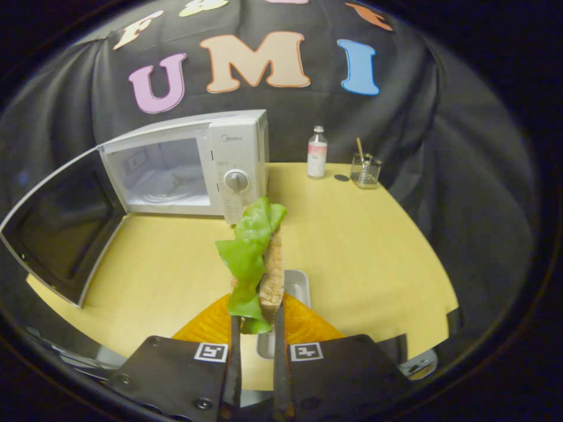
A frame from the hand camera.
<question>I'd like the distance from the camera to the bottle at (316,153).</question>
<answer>approx. 55.7 cm</answer>
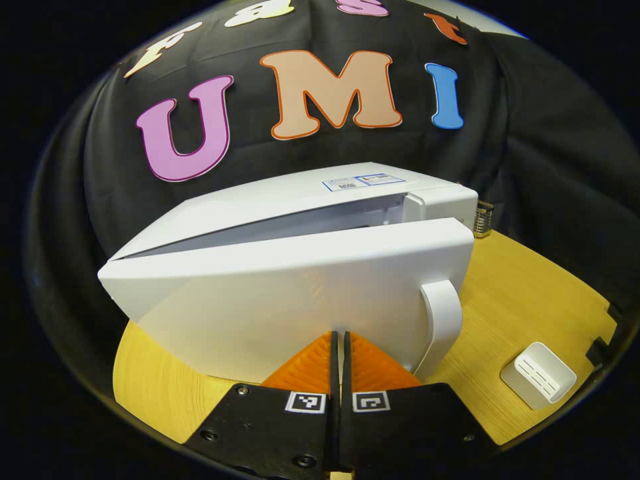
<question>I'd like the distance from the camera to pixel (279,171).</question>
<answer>approx. 51.2 cm</answer>
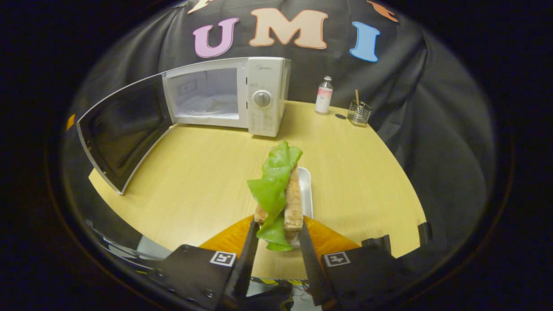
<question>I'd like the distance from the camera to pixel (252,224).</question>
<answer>approx. 11.6 cm</answer>
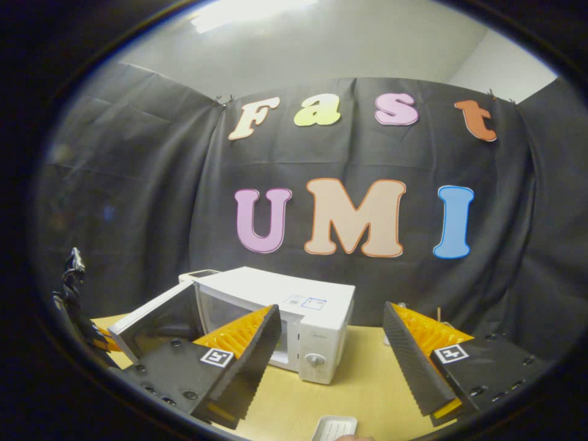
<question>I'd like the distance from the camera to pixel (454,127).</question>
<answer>approx. 50.8 cm</answer>
